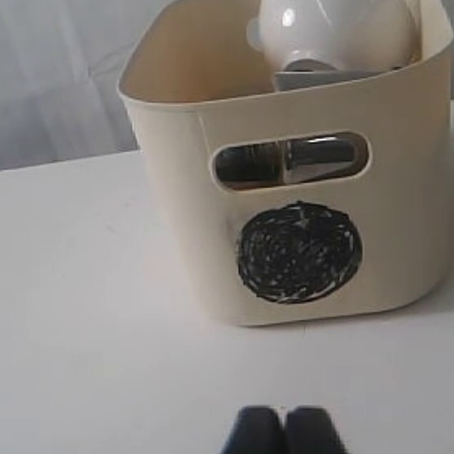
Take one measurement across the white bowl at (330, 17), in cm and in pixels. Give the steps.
Real size: about 10.3 cm
Edges: (258, 16), (412, 16)
Size in the image = 412 - 258 = 154 px
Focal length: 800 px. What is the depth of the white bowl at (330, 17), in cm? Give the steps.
Distance from the camera = focal length * real size / size in the image = 800 * 10.3 / 154 = 53.5 cm
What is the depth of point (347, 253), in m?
0.422
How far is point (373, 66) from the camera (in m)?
0.514
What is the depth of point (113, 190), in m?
0.666
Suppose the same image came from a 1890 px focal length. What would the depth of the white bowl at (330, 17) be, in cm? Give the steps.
Distance from the camera = focal length * real size / size in the image = 1890 * 10.3 / 154 = 126.4 cm
